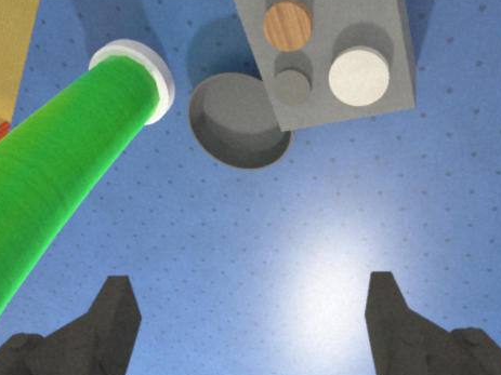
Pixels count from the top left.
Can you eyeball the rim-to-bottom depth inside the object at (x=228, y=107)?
About 2.1 centimetres
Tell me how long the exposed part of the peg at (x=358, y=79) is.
About 0.8 centimetres
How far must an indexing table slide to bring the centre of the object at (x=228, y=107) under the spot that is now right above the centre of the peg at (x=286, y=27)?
About 13.9 centimetres
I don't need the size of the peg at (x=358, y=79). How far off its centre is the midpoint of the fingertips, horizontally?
About 4.0 centimetres
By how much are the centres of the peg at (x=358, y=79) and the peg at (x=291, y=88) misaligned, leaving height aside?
About 5.3 centimetres
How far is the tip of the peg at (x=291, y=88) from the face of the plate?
About 0.7 centimetres
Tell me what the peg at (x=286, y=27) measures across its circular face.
About 3.5 centimetres
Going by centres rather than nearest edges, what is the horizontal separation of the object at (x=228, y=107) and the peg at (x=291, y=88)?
About 10.0 centimetres
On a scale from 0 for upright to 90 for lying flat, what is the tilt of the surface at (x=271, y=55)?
About 90°
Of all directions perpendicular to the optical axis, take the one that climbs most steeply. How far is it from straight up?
About 48°
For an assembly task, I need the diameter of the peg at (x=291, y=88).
About 3.1 centimetres
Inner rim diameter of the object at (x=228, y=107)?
About 10.9 centimetres
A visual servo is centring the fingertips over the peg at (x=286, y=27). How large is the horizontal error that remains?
About 4.3 centimetres
